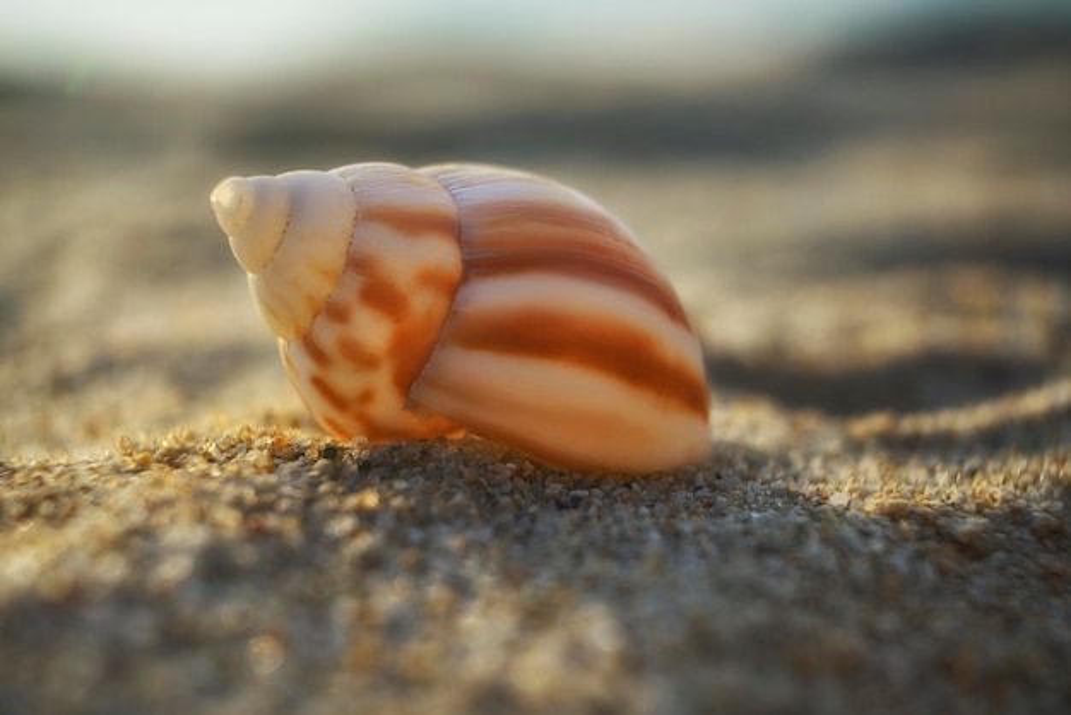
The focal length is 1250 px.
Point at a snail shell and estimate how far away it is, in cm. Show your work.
Position in the image: (469, 313)
Endpoints: (216, 214), (705, 399)
Span in pixels = √((705 − 216)² + (399 − 214)²) = 523 px
Physical span ≈ 3.0 cm
Distance from the camera = focal length × physical span / span in pixels = 1250 × 3.0 / 523 = 7.2 cm
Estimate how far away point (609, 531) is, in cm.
6.7
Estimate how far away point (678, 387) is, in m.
0.07
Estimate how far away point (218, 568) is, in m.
0.06
